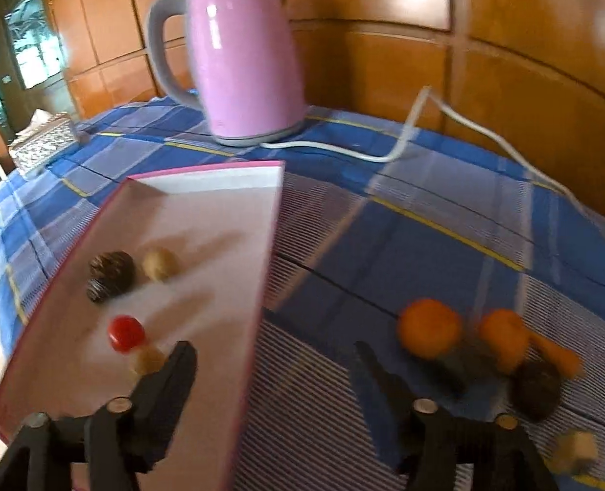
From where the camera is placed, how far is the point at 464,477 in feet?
0.38

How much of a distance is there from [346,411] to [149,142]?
0.51 meters

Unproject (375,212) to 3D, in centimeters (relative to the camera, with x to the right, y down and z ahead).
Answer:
(6.7, -3.0, 27.3)

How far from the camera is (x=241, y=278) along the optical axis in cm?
21.8

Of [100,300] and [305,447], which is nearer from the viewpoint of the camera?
[305,447]

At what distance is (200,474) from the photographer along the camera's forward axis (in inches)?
4.70

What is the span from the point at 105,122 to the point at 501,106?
899 mm

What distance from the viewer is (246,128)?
36.9cm

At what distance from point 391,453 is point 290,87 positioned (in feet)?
1.29

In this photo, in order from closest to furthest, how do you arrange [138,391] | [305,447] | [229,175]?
[138,391], [305,447], [229,175]

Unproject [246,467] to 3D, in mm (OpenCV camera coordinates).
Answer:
(-27, 118, 126)

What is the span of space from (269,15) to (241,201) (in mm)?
240

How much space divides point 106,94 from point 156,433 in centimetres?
126.1

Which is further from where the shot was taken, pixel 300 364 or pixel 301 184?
pixel 301 184

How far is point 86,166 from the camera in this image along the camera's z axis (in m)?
0.44

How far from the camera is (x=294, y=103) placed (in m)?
0.37

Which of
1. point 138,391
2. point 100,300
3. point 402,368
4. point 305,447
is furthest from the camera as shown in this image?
point 100,300

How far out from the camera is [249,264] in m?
0.23

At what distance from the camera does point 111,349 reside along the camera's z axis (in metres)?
0.17

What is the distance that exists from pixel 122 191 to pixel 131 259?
121 mm

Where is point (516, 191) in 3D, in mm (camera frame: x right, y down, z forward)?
(263, -70, 297)

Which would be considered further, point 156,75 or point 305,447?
point 156,75

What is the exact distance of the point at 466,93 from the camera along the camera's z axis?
353 mm
